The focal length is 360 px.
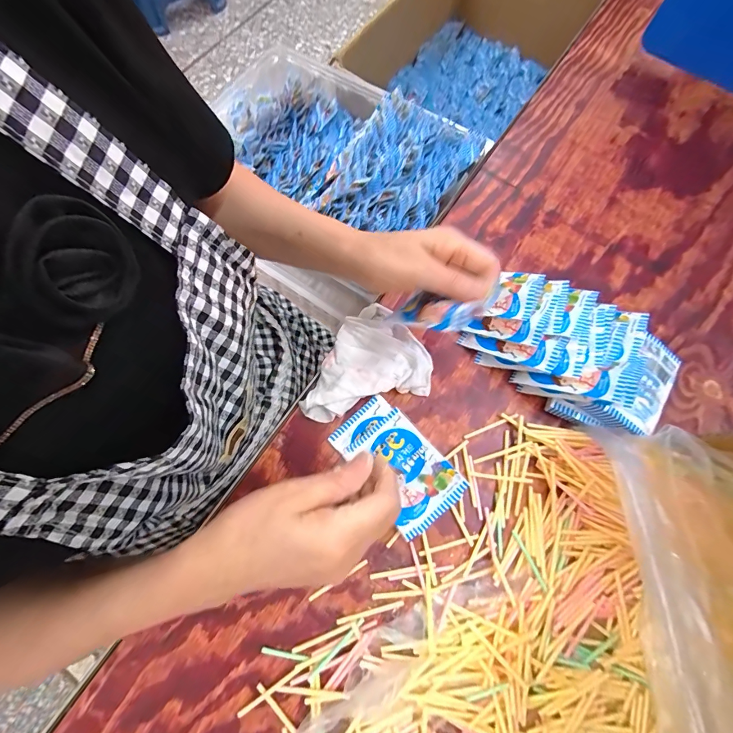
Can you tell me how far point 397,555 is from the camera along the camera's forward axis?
0.344 meters

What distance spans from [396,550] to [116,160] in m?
0.355

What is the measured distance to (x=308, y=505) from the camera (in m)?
0.222

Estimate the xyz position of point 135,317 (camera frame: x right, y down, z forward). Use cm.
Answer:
(-13.9, -2.9, 21.8)

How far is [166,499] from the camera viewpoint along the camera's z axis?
24.6 cm

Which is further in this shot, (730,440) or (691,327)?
(691,327)

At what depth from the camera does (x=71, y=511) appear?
194mm

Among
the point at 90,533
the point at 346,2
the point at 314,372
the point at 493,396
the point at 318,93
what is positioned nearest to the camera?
the point at 90,533

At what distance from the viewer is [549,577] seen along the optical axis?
1.083 feet

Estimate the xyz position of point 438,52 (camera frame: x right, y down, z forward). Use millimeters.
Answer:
(173, -757, 874)

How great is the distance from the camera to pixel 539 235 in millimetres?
462

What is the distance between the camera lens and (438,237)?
0.281 meters

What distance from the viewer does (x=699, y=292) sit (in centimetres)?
44.1

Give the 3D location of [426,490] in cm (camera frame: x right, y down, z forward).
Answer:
(5.8, 12.1, 35.4)

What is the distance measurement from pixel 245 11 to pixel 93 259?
1.890m

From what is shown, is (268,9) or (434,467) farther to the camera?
(268,9)

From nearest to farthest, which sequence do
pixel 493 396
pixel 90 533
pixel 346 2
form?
pixel 90 533 → pixel 493 396 → pixel 346 2

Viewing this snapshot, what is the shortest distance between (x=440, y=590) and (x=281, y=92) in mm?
787

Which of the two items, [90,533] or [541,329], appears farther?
[541,329]

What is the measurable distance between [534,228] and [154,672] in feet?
2.002

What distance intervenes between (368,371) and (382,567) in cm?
18.6

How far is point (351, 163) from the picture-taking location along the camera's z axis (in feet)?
1.853
